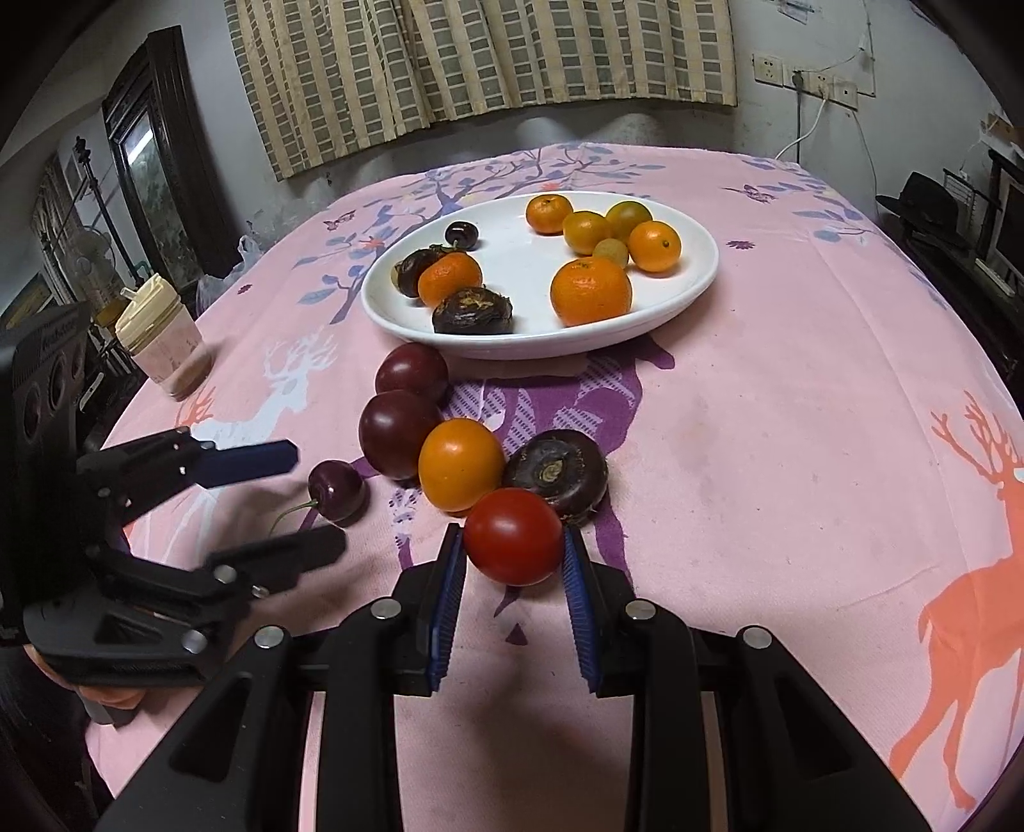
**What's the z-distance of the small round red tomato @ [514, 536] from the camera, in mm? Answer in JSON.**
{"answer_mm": 107}

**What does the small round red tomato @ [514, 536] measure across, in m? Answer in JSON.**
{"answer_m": 0.031}

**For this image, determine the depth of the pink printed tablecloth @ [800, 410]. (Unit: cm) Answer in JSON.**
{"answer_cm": 16.0}

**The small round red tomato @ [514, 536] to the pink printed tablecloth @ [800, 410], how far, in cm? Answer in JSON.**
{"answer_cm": 15.8}

